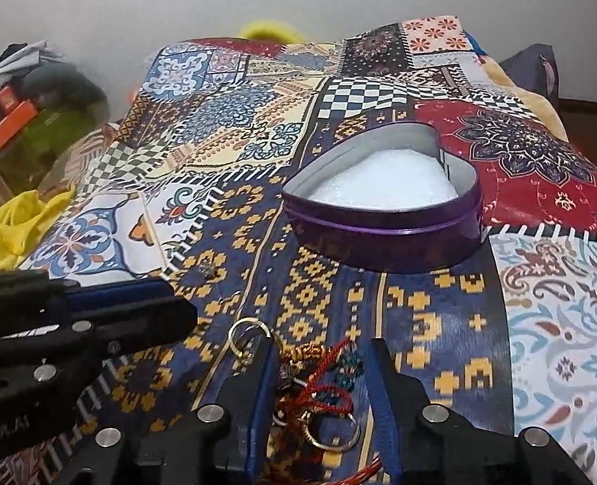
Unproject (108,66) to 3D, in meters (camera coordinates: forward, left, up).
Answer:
(1.357, 0.960, 0.896)

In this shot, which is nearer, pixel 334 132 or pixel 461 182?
pixel 461 182

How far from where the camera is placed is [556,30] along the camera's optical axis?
95.6 cm

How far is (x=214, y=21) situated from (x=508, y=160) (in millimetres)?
1450

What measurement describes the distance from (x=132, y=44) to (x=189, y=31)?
305mm

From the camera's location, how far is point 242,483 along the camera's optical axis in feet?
0.19

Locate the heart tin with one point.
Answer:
(384, 209)

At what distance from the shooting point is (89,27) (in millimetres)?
1187

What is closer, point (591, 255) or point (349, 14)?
point (591, 255)

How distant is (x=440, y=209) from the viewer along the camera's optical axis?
128 mm

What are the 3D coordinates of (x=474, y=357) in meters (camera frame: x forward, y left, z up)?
(0.108, -0.064, -0.041)

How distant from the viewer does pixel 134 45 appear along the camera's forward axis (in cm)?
128.3

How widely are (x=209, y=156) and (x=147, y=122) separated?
33.2cm

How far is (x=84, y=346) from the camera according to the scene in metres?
0.09

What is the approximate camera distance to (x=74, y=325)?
0.10m

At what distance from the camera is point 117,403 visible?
0.14m

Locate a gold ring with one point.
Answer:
(248, 334)

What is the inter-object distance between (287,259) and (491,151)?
0.15 m

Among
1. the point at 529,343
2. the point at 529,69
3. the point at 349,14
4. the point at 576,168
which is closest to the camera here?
the point at 529,343
